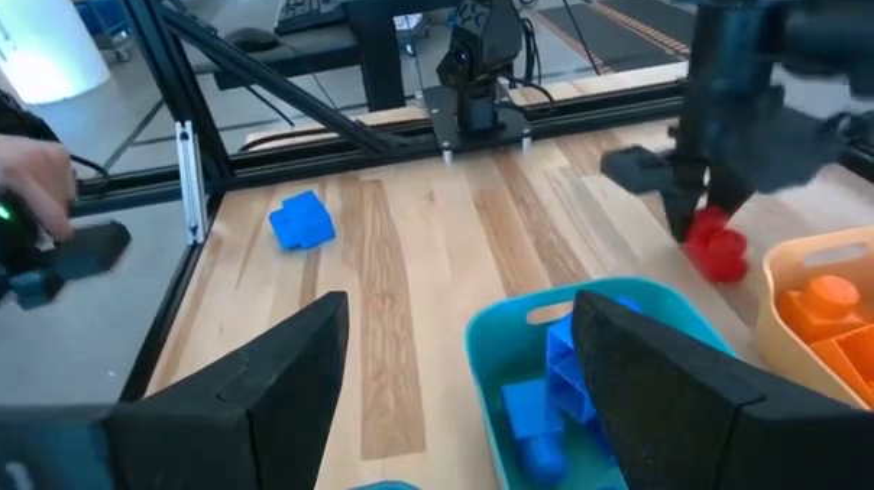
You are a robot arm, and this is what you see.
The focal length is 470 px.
The approach-axis offset between the TCP and the red block @ (x=715, y=243) is 28cm.
The horizontal offset in the image from the tool tip to the red block @ (x=715, y=243) is 25cm right.
Of the orange block @ (x=818, y=310) and the blue block @ (x=300, y=221), the fingertips are closer to the orange block.
